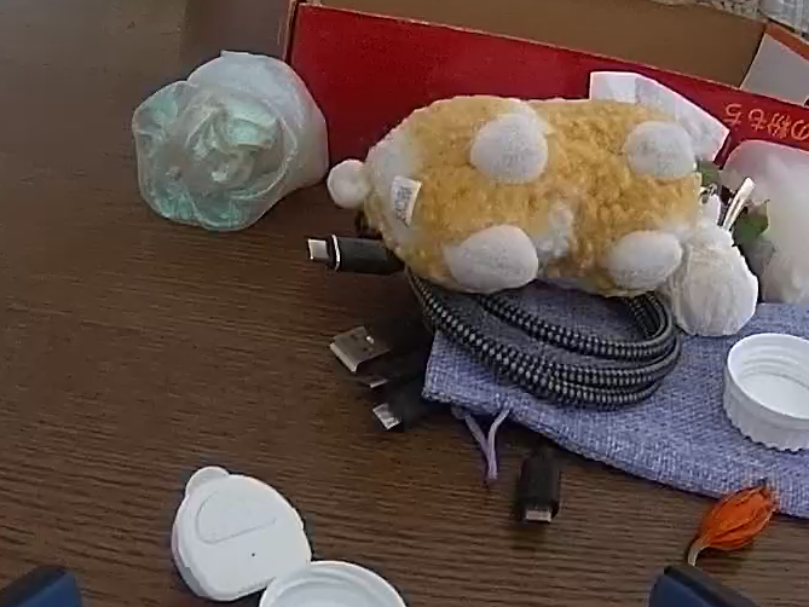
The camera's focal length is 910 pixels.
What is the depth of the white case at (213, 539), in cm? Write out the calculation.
Actual size ≈ 2.8 cm
Edge pixels: (173, 562), (285, 499)
Size in the image = √((285 - 173)² + (562 - 499)²) = 129 px
Depth = focal length · actual size / size in the image = 910 · 2.8 / 129 = 19.8 cm
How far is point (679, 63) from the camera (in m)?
0.566
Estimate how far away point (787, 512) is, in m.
0.234
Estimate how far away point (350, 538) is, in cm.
20.6
